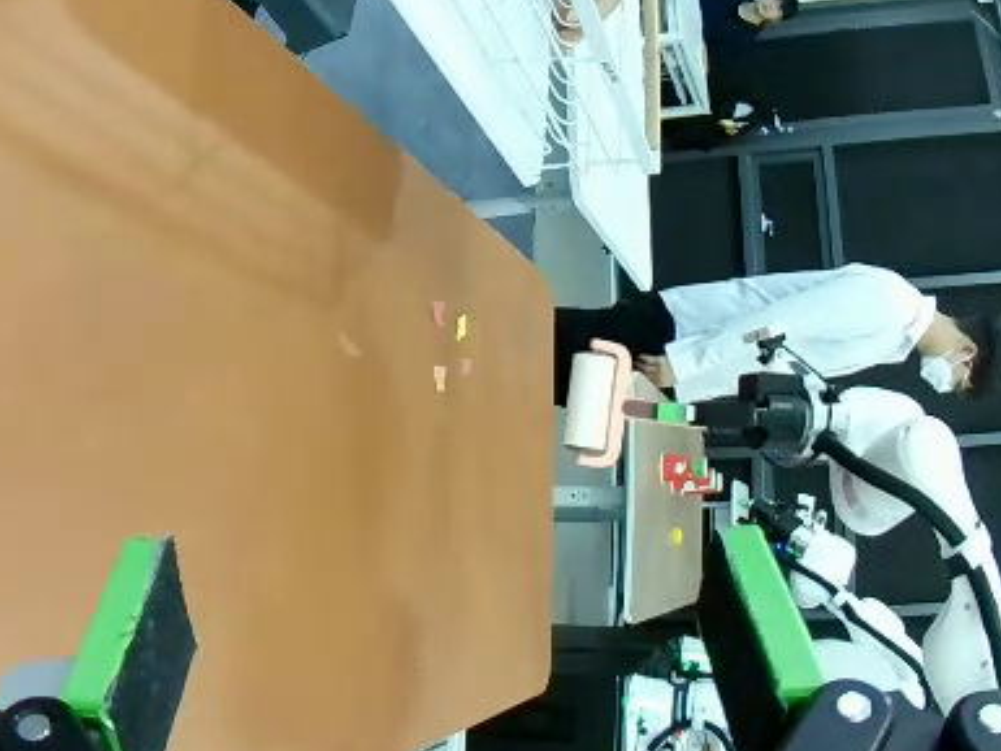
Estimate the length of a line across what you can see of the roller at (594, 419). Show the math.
Actual size ≈ 13.4 cm
Opposite edges: (588, 466), (605, 340)
Size in pixels = sqrt((605 - 588)^2 + (466 - 340)^2) = 127 px
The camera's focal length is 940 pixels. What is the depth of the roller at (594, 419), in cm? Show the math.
Distance from the camera = focal length * actual size / size in pixels = 940 * 13.4 / 127 = 99.2 cm
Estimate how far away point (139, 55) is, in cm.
55.2
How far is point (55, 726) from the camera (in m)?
0.094
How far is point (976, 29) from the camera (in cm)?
340.9
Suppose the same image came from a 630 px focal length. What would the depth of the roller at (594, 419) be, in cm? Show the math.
Distance from the camera = focal length * actual size / size in pixels = 630 * 13.4 / 127 = 66.5 cm
